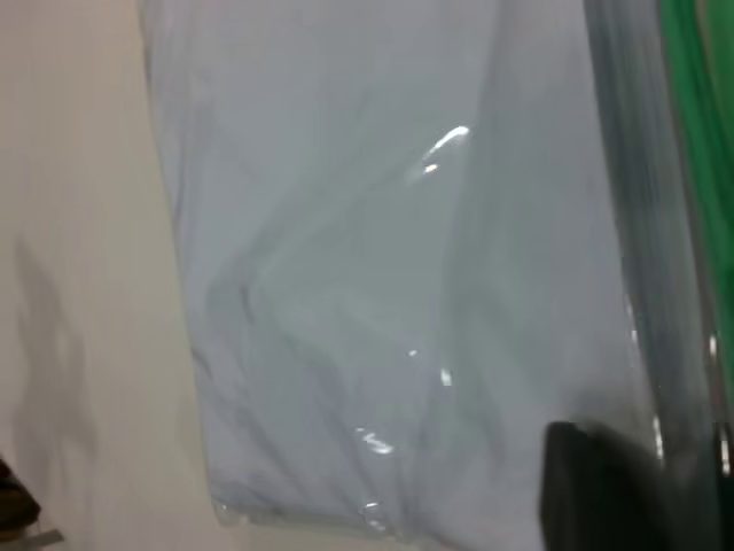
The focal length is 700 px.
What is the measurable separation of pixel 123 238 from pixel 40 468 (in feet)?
0.818

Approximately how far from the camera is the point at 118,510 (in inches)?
15.15

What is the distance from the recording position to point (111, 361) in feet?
1.188

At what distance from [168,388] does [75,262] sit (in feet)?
0.371

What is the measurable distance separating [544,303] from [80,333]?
315 mm

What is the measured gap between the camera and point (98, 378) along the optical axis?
1.249ft

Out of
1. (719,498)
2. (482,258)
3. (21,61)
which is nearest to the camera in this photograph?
(719,498)

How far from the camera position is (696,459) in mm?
120

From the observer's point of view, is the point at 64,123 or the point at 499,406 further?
the point at 64,123

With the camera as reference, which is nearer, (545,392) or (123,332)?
(545,392)

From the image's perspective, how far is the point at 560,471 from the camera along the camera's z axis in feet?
0.354

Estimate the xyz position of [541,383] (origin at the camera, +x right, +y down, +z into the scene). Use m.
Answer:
(0.038, 0.022, 0.148)

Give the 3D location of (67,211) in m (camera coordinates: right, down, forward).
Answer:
(-0.158, -0.038, 0.380)

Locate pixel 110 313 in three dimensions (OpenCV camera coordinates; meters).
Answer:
(-0.126, 0.016, 0.354)

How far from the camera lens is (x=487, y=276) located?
156 mm

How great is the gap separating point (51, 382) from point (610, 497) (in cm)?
42.1

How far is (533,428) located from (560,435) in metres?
0.030

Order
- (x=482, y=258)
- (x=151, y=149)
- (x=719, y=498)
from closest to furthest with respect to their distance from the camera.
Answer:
(x=719, y=498) → (x=482, y=258) → (x=151, y=149)

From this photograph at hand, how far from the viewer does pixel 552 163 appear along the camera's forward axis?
140 millimetres

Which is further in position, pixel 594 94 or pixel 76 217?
pixel 76 217

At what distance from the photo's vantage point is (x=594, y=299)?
136 mm

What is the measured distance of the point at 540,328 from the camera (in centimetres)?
14.6

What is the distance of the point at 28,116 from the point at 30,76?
24mm
